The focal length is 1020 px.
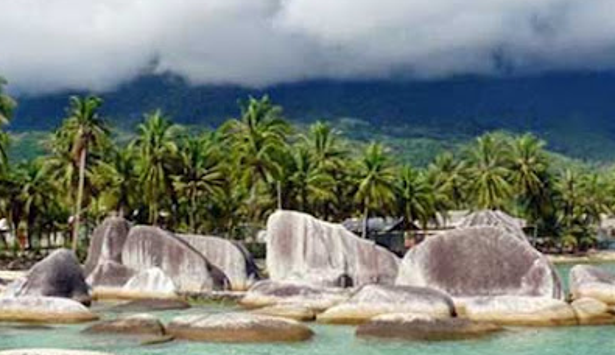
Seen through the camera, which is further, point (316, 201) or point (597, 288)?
point (316, 201)

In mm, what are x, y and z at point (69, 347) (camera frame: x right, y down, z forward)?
(-5743, 4112, 24371)

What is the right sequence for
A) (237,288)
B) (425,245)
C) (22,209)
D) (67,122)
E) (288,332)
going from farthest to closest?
1. (22,209)
2. (67,122)
3. (237,288)
4. (425,245)
5. (288,332)

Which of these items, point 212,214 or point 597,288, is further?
point 212,214

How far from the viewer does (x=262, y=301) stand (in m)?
35.5

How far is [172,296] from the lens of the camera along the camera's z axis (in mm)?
38031

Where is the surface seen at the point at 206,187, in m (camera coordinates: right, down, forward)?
(-6.54, 0.65, 65.94)

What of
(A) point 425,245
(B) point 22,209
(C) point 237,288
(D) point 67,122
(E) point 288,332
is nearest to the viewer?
(E) point 288,332

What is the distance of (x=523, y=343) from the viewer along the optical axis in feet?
83.3

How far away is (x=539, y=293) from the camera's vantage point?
3076cm

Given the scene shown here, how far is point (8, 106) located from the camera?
55.9 m

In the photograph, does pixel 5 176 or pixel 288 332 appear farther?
pixel 5 176

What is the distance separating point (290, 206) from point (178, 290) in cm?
3283

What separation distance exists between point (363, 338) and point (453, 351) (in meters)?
2.75

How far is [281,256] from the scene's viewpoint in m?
40.3

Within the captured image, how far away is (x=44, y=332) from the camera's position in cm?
2796

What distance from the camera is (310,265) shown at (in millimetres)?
39988

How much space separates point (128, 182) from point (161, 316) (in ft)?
117

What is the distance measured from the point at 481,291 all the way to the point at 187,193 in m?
38.1

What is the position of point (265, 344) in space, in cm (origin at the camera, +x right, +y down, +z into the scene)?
(-103, 409, 2492)

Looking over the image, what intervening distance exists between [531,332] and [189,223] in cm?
5113

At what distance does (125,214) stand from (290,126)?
1442cm

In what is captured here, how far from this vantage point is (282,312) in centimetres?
3111
